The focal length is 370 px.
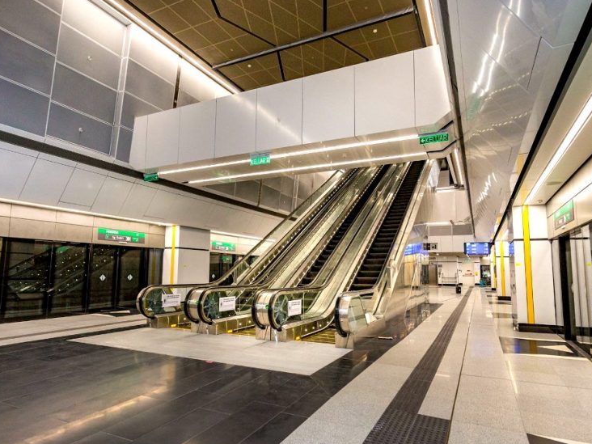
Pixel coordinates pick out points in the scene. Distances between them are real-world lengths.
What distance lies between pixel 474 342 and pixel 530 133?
4232 mm

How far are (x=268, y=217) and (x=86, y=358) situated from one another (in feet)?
36.1

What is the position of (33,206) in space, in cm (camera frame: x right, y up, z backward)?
(-682, 38, -971)

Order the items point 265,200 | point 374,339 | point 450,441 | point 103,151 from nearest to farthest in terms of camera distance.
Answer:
1. point 450,441
2. point 374,339
3. point 103,151
4. point 265,200

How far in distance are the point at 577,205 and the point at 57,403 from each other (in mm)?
7640

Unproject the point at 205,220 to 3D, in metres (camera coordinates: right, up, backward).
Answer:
(-3.23, 0.04, -13.24)

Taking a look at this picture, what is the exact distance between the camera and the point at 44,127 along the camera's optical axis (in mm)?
8447

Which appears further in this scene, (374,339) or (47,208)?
(47,208)

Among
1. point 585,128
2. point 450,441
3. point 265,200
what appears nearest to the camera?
point 450,441

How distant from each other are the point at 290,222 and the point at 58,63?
7591 millimetres

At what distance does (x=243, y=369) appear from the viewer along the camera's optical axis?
5.03m

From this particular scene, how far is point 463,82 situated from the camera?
16.4 ft

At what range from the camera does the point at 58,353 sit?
19.1 ft

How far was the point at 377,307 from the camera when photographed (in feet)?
25.9

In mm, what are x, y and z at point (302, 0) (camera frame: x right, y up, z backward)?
(152, 5417, -9299)

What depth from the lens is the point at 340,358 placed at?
567 centimetres

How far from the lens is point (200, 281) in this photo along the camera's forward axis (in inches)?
526

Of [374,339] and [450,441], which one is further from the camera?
[374,339]

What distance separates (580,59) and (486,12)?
2.75 feet

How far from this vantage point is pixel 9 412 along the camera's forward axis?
11.2 feet

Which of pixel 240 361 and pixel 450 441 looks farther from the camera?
pixel 240 361

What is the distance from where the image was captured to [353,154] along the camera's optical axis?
8.54 m

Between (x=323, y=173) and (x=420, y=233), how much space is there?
23.3ft
